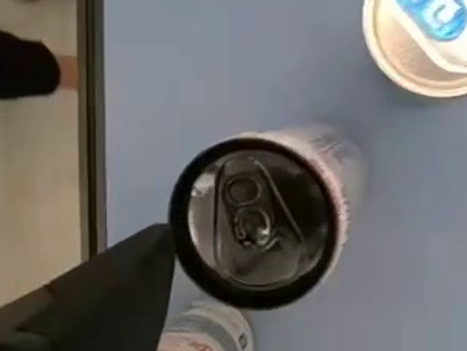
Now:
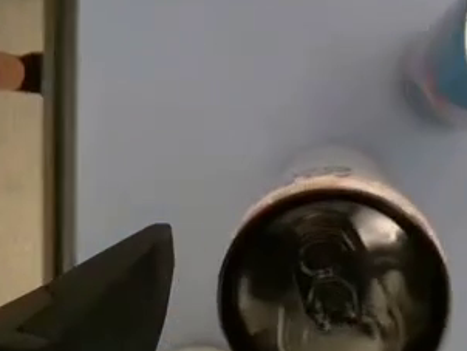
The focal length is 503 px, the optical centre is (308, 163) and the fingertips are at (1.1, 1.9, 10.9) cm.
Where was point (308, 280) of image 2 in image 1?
[234, 209]
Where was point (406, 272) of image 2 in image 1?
[308, 199]
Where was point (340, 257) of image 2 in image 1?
[257, 192]
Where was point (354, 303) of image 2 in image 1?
[267, 226]
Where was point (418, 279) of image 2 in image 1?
[318, 204]
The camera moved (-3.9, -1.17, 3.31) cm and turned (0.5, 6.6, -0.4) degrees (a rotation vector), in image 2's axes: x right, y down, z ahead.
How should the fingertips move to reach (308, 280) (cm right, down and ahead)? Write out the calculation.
Same point in image 1: (234, 209)
Lens distortion: small
With the camera's turn undone = (234, 209) rotated by (-0.5, -6.6, 0.4) degrees = (173, 214)
Parallax in x = 173 - 308 = -135 px
Pixels from centre = 173 - 308 = -135 px
Depth = (focal length * move right - pixels from centre * move ahead) / parallax = (503 * (-3.9) - (-135) * 3.31) / (-135) = (-1961.7 - (-446.85)) / (-135) = -1514.85 / (-135) = 11.2 cm
Right of the camera = (x - centre x) * depth / focal length = (308 - 308) * 11.2 / 503 = 0.0 cm
Down from the camera = (y - centre y) * depth / focal length = (280 - 163) * 11.2 / 503 = 2.6 cm
From the fingertips = (right, down, depth) - fingertips = (0.0, 2.6, 11.2) - (1.1, 1.9, 10.9) = (-1.1, 0.7, 0.3) cm
Between the fingers? yes
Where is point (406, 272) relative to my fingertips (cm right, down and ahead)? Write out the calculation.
Same point in image 1: (308, 199)
Lens distortion: small
With the camera's turn undone = (308, 199) rotated by (-0.5, -6.6, 0.4) degrees = (250, 203)
Parallax in x = 250 - 406 = -156 px
Pixels from centre = 250 - 308 = -58 px
Depth = (focal length * move right - pixels from centre * move ahead) / parallax = (503 * (-3.9) - (-58) * 3.31) / (-156) = (-1961.7 - (-191.98)) / (-156) = -1769.72 / (-156) = 11.3 cm
Right of the camera = (x - centre x) * depth / focal length = (406 - 308) * 11.3 / 503 = 2.2 cm
Down from the camera = (y - centre y) * depth / focal length = (272 - 163) * 11.3 / 503 = 2.4 cm
From the fingertips = (right, down, depth) - fingertips = (2.2, 2.4, 11.3) - (1.1, 1.9, 10.9) = (1.1, 0.5, 0.4) cm
Between the fingers? yes
